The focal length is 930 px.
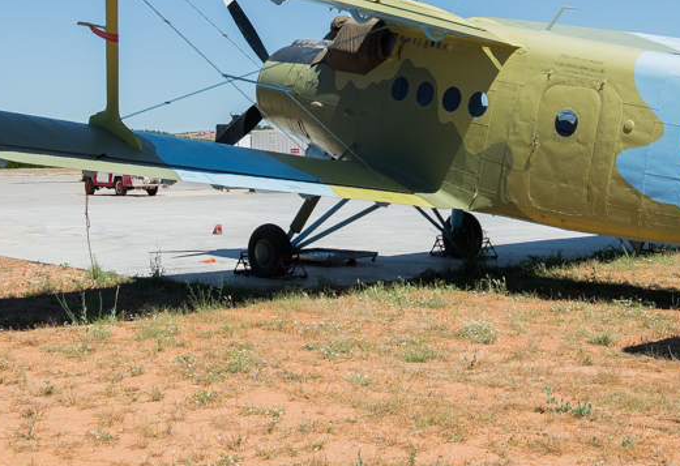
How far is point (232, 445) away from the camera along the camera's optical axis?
686cm

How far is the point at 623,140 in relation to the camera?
1144 cm

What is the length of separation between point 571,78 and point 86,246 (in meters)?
10.9

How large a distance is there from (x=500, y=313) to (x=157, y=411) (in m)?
5.23

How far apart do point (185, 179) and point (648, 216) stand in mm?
5750

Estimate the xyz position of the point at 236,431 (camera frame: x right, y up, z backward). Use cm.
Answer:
(-73, -144, -721)

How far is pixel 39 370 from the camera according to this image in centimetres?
929

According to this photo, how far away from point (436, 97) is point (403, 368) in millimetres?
5762

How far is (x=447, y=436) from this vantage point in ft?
22.7

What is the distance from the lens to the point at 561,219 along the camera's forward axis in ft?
40.1

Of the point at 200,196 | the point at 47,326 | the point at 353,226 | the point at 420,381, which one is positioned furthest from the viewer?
the point at 200,196

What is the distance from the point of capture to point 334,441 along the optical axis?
6901 millimetres

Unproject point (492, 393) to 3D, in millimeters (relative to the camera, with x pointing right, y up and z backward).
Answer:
(1317, -1362, -8039)

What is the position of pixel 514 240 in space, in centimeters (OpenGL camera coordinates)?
(393, -17, -2068)

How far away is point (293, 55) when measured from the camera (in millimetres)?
16289

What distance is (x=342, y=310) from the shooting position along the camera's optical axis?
1192 cm

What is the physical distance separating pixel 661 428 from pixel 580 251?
1160 cm

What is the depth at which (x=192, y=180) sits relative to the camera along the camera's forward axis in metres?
12.0

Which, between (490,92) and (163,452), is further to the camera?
(490,92)

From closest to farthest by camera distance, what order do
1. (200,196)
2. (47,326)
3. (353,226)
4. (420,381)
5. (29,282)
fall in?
(420,381)
(47,326)
(29,282)
(353,226)
(200,196)

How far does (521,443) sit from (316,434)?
4.91 ft

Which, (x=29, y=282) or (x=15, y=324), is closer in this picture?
(x=15, y=324)

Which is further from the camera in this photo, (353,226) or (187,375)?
(353,226)
